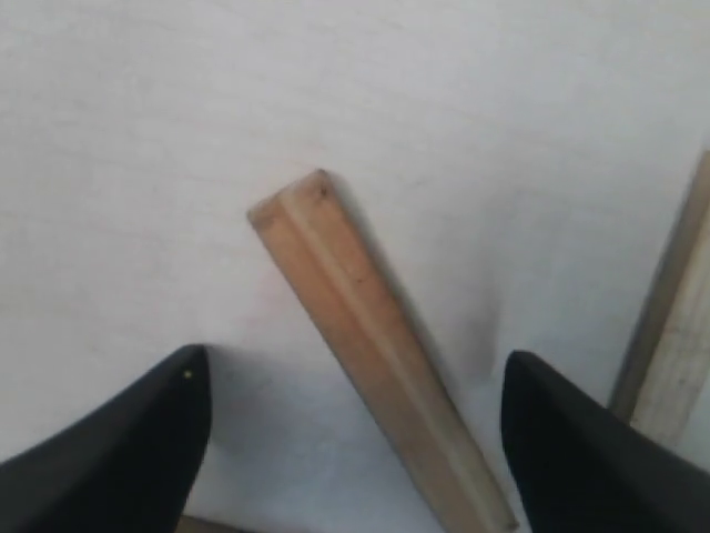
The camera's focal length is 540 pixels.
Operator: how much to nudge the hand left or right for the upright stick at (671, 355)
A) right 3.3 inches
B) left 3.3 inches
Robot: A
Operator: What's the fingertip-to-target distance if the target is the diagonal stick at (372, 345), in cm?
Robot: 1.0 centimetres
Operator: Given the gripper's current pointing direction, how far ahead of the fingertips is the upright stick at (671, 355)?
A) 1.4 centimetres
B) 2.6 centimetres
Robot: B
